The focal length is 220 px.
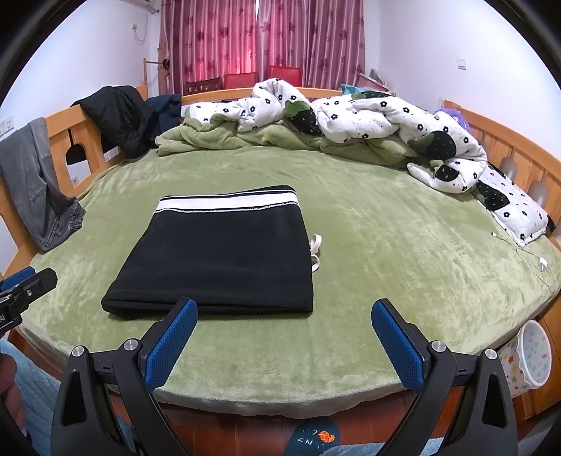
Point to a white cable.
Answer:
[543,265]

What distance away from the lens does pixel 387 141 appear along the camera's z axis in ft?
2.28

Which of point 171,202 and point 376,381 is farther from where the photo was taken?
point 171,202

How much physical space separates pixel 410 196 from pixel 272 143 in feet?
1.88

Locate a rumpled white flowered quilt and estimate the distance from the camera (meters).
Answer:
(386, 119), 0.647 meters

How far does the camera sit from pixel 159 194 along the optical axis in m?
0.55

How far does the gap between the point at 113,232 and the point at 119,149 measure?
0.75 metres

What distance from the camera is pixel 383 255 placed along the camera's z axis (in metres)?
0.38

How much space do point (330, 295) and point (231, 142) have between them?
2.524 ft

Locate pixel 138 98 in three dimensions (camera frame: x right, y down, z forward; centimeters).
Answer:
(-72.9, -69.5, 71.5)

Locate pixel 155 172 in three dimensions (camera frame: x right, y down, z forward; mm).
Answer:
(-497, -256, 694)

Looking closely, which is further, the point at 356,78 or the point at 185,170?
the point at 356,78

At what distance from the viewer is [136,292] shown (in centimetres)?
25.2

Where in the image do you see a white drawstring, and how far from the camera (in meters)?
(317,240), 0.363 meters

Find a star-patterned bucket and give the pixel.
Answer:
(533, 354)

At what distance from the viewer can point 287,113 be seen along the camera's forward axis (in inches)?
30.60

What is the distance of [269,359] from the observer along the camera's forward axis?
23.8cm

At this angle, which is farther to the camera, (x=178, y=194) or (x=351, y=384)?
(x=178, y=194)

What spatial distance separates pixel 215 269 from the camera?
300 mm

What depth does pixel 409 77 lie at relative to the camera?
4.446 ft

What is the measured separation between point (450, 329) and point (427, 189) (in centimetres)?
54.8
